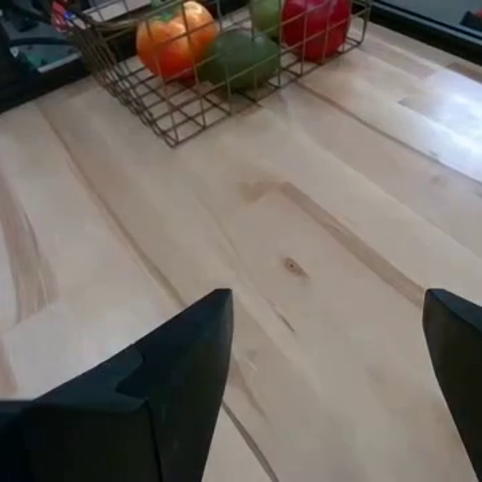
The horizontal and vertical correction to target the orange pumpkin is 5.1 in left and 3.4 in up.
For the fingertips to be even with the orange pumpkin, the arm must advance 13.8 in.
